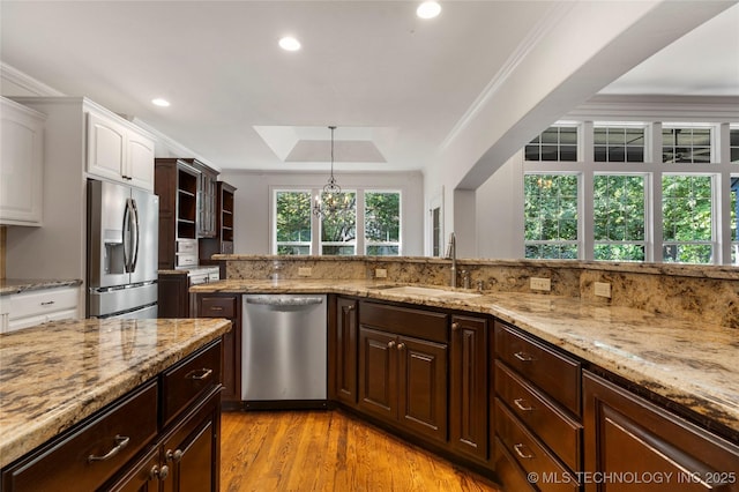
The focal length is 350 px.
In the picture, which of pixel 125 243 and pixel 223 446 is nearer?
pixel 223 446

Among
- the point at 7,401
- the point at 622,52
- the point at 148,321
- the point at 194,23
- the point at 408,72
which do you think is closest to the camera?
the point at 7,401

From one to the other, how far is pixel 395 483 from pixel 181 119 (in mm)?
4266

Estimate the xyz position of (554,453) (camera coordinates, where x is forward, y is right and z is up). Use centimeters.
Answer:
(124, 65, -73)

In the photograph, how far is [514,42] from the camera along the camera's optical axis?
8.24 ft

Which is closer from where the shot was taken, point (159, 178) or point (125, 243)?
point (125, 243)

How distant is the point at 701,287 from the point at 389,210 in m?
6.04

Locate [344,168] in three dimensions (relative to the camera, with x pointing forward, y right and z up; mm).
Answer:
(6797, -477, 1498)

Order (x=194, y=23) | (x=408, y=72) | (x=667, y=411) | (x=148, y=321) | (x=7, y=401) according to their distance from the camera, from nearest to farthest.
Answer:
(x=7, y=401) → (x=667, y=411) → (x=148, y=321) → (x=194, y=23) → (x=408, y=72)

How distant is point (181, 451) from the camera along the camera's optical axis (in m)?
1.01

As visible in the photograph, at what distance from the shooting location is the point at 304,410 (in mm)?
2627

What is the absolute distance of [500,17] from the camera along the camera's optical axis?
7.38ft

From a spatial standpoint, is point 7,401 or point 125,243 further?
point 125,243

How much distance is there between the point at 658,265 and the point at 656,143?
413 centimetres

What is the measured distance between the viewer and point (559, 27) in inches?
85.4

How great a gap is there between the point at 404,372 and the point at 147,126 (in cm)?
435

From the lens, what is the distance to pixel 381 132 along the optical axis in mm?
5273

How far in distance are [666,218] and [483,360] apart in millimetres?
4510

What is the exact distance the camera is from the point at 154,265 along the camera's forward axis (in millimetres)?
3674

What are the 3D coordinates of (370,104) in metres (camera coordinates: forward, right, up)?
(3.67, 0.01, 1.47)

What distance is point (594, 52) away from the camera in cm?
186

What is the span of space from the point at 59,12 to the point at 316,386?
2965 mm

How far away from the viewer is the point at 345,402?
99.4 inches
